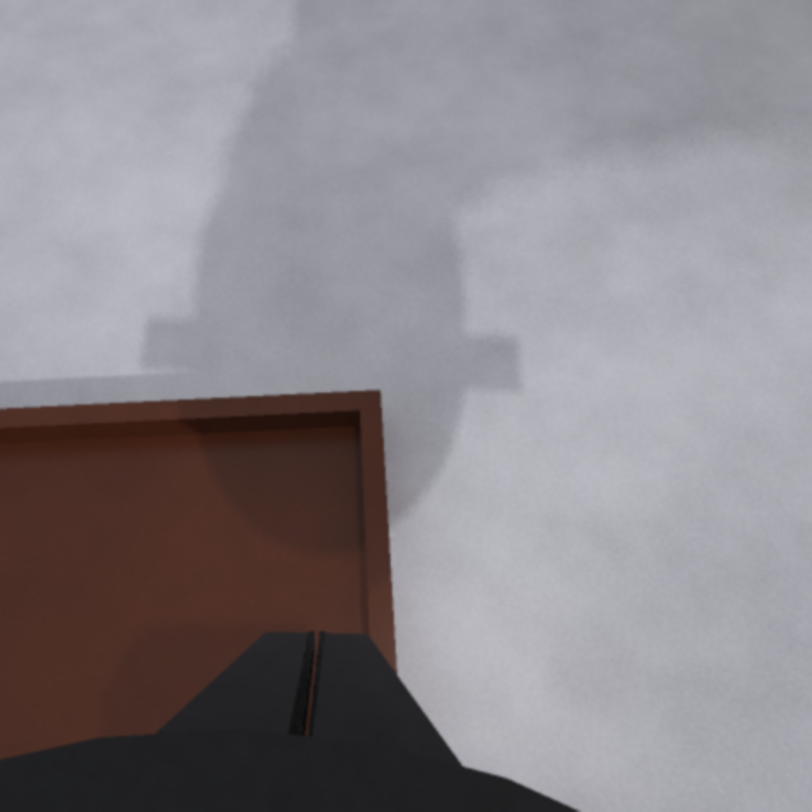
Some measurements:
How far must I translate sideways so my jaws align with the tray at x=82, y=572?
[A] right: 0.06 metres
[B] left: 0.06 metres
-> [B] left: 0.06 metres
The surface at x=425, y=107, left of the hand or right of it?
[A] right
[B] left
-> [A] right
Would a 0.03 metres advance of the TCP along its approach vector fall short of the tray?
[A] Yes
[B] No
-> [A] Yes
